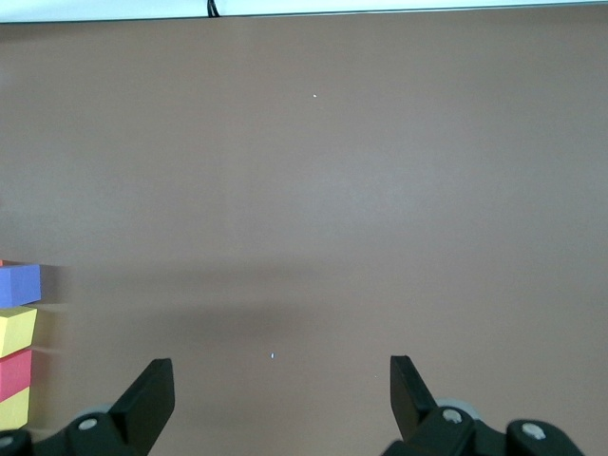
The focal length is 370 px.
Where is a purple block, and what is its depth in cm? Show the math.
Pixel: (20, 279)
Edges: (20, 265), (20, 304)
Span in the image = 304 - 265 = 39 px
True span ≈ 6.1 cm
Depth = focal length × true span / span in the image = 370 × 6.1 / 39 = 57.9 cm
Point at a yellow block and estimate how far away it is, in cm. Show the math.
Pixel: (17, 320)
Edges: (18, 306), (18, 350)
Span in the image = 350 - 306 = 44 px
True span ≈ 6.9 cm
Depth = focal length × true span / span in the image = 370 × 6.9 / 44 = 58.0 cm
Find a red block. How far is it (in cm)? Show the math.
Pixel: (15, 366)
Edges: (16, 352), (16, 393)
Span in the image = 393 - 352 = 41 px
True span ≈ 6.6 cm
Depth = focal length × true span / span in the image = 370 × 6.6 / 41 = 59.6 cm
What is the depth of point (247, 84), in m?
0.597
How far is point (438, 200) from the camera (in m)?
0.593
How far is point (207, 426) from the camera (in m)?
0.607
